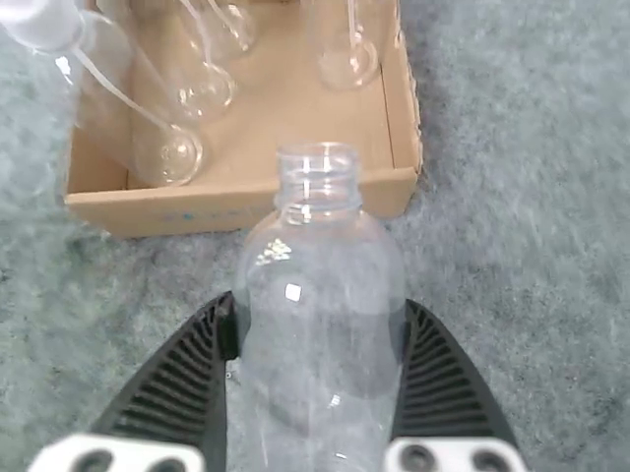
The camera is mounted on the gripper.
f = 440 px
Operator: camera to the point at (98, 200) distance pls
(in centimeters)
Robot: 19.1 centimeters
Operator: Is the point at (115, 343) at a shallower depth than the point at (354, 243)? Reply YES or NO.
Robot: NO
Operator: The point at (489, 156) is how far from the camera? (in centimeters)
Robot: 25.0 centimeters
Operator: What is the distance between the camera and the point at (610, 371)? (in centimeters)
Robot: 21.4 centimeters
